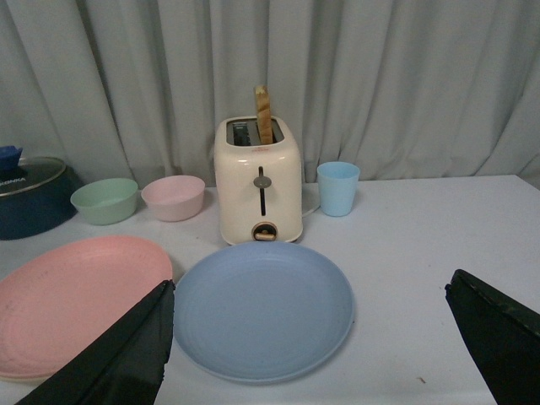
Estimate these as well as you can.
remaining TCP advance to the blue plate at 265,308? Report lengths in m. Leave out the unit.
0.232

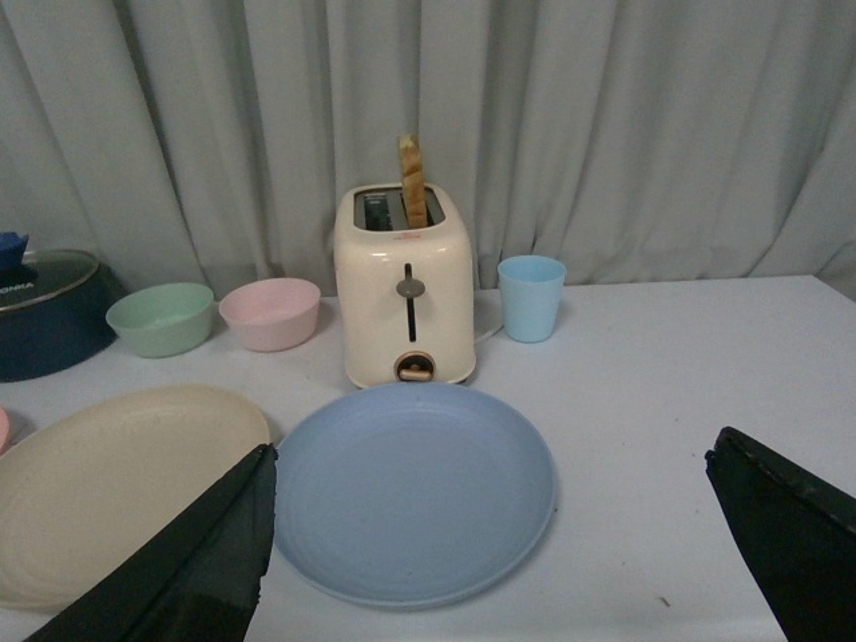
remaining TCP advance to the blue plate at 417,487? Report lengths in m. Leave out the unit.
0.232

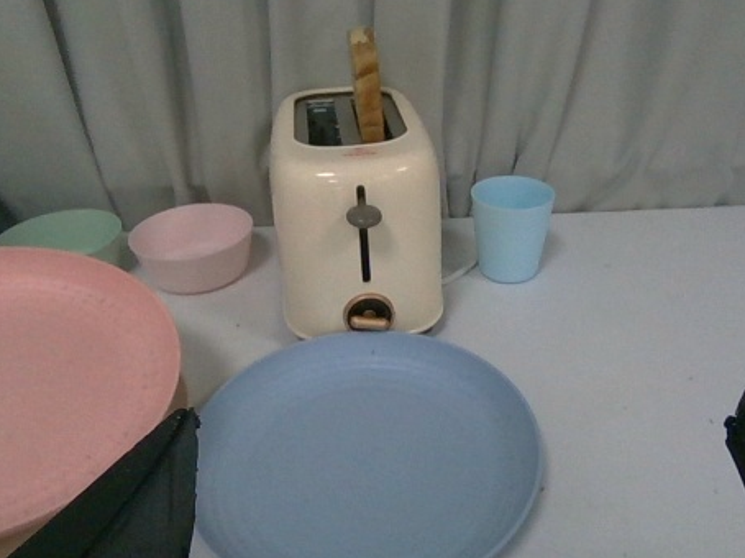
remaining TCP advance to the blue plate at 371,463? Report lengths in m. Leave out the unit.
0.231

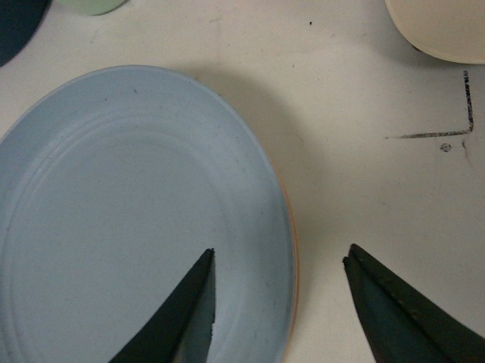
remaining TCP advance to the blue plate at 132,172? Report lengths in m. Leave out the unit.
0.107

